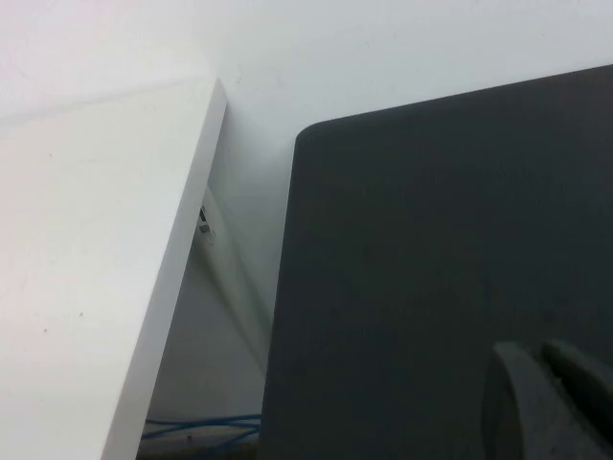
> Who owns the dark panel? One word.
Unknown
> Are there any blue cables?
Yes, there are blue cables near the bottom.
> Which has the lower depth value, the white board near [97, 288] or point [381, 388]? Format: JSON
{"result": "point [381, 388]"}
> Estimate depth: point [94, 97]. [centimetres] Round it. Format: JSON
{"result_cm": 67}
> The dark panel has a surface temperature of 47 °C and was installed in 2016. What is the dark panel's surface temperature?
47 °C
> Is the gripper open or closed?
The gripper looks closed or nearly closed.
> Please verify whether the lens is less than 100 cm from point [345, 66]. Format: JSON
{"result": true}
